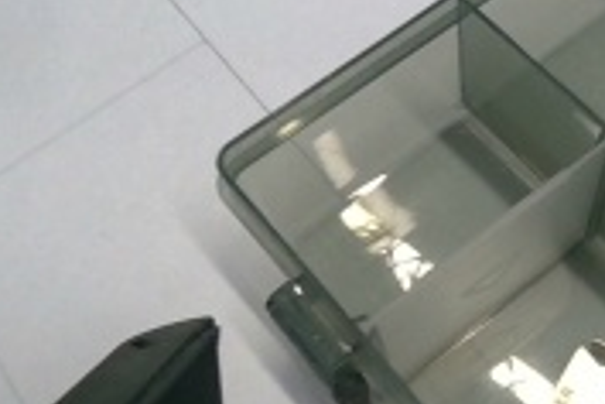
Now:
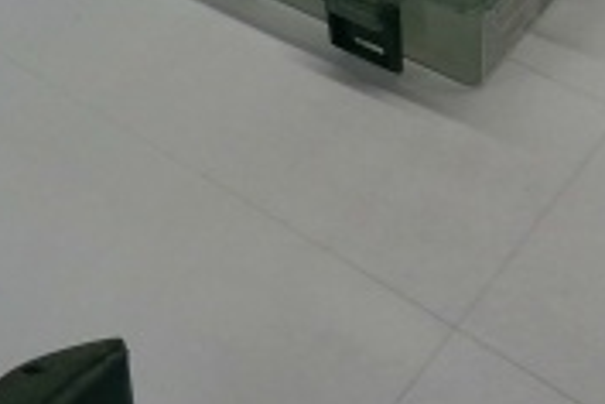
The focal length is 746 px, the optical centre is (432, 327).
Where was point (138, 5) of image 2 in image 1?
out of view
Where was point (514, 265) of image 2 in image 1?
out of view
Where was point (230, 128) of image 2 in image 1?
out of view
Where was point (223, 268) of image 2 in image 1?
out of view
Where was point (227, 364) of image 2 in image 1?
out of view
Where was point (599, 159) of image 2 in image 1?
out of view
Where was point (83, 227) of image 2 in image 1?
out of view
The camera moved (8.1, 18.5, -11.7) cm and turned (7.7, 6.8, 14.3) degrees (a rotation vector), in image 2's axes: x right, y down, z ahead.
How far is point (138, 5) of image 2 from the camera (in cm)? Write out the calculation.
Same point in image 1: out of view, so can't triangulate
Depth by eye ≈ 27.0 cm
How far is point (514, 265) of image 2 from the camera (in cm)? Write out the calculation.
Same point in image 1: out of view, so can't triangulate
Depth by eye ≈ 20.9 cm
